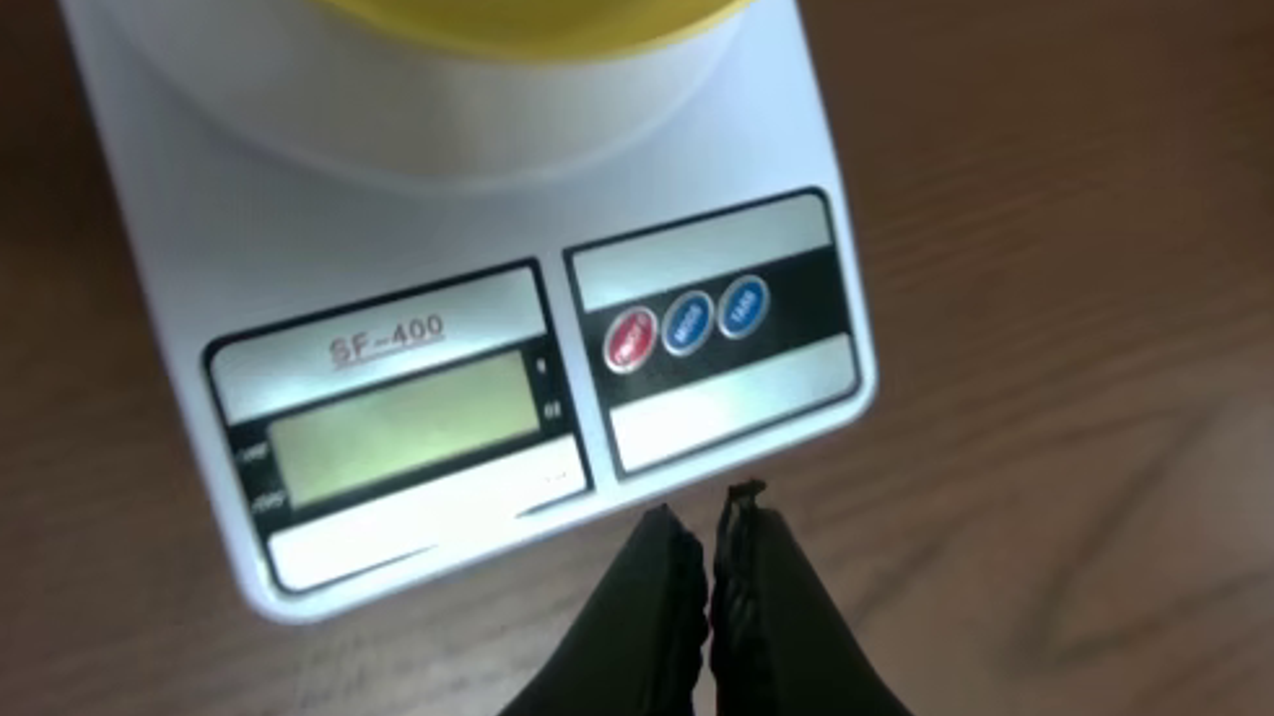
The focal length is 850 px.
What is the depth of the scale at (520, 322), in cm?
18.1
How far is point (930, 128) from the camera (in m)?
0.247
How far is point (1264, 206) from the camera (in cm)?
29.6
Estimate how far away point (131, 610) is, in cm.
17.1
